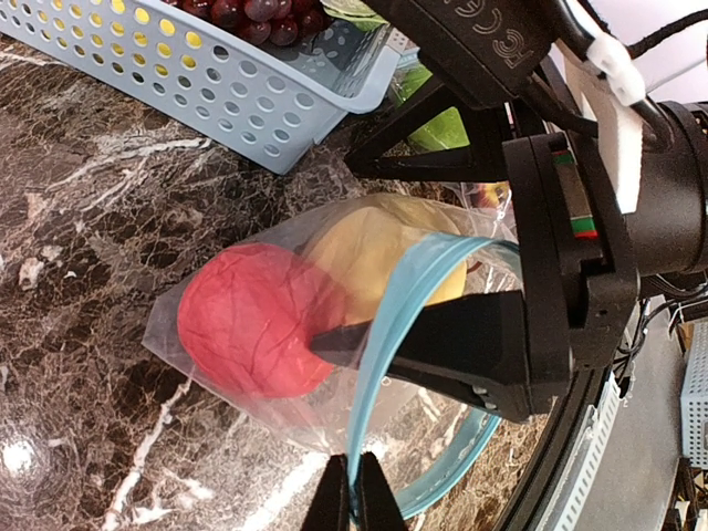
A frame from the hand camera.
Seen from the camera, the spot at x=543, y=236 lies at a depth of 0.081 m.
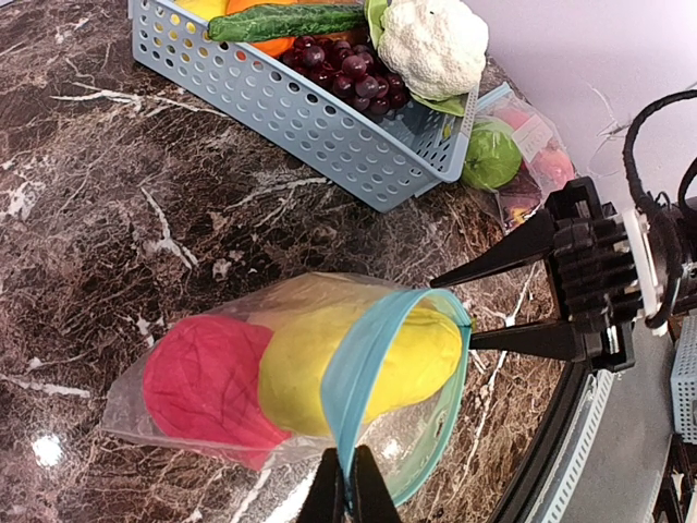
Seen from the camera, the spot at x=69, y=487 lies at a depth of 0.158 m.
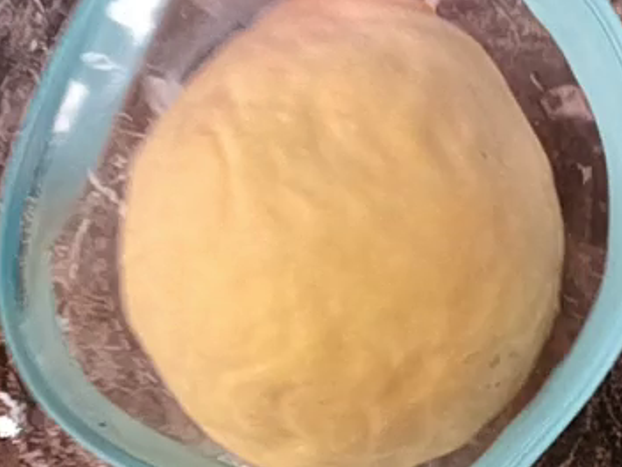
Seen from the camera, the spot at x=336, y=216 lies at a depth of 0.082 m.
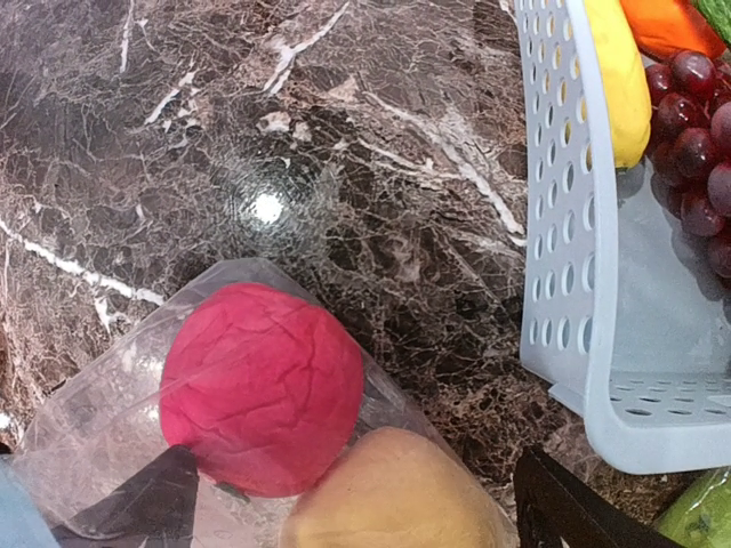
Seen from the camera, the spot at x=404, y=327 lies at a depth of 0.155 m.
